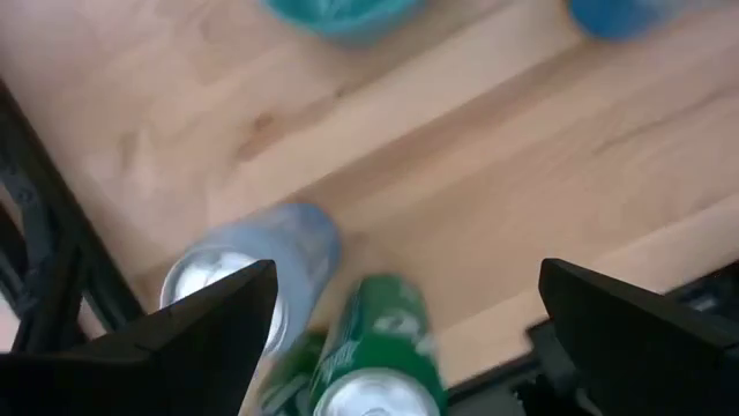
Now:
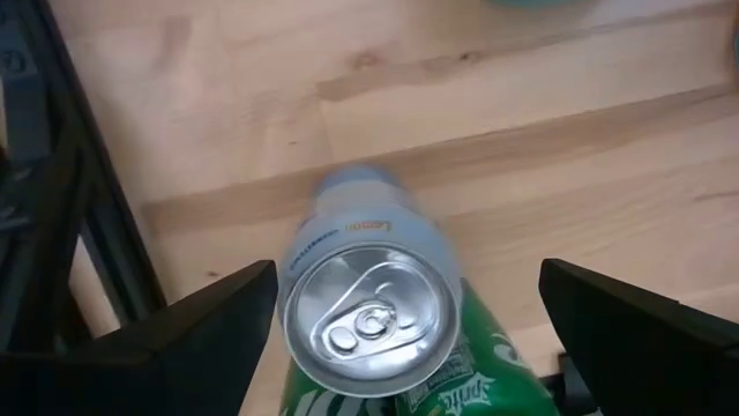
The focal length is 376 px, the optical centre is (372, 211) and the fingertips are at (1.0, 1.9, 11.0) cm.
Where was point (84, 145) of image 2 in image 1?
[81, 241]
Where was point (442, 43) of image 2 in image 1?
[319, 88]
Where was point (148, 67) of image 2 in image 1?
[116, 173]
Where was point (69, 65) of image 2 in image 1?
[64, 186]
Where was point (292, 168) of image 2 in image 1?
[232, 218]
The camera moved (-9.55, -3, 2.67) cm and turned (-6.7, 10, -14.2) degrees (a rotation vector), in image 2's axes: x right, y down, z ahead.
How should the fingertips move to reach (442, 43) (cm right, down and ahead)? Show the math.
In image 1: (319, 88)
Lens distortion: small
Corrected for the turn = (319, 88) rotated by (6.7, -10, 14.2) degrees = (287, 13)
Parallax in x = 287 - 442 = -155 px
Pixels from centre = 287 - 372 = -85 px
Depth = (focal length * move right - pixels from centre * move ahead) / parallax = (376 * (-9.55) - (-85) * 2.67) / (-155) = (-3590.8 - (-226.95)) / (-155) = -3363.85 / (-155) = 21.7 cm
Right of the camera = (x - centre x) * depth / focal length = (442 - 372) * 21.7 / 376 = 4.0 cm
Down from the camera = (y - centre y) * depth / focal length = (43 - 211) * 21.7 / 376 = -9.7 cm
From the fingertips = (right, down, depth) - fingertips = (4.0, -9.7, 21.7) - (1.0, 1.9, 11.0) = (3.0, -11.6, 10.7) cm
Between the fingers? no
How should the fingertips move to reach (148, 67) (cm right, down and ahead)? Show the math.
In image 1: (116, 173)
Lens distortion: small
Corrected for the turn = (116, 173) rotated by (6.7, -10, 14.2) degrees = (23, 36)
Parallax in x = 23 - 148 = -125 px
Pixels from centre = 23 - 372 = -349 px
Depth = (focal length * move right - pixels from centre * move ahead) / parallax = (376 * (-9.55) - (-349) * 2.67) / (-125) = (-3590.8 - (-931.83)) / (-125) = -2658.97 / (-125) = 21.3 cm
Right of the camera: about -12.9 cm
Down from the camera: about -8.3 cm
From the fingertips = (right, down, depth) - fingertips = (-12.9, -8.3, 21.3) - (1.0, 1.9, 11.0) = (-13.9, -10.2, 10.3) cm
Between the fingers? no
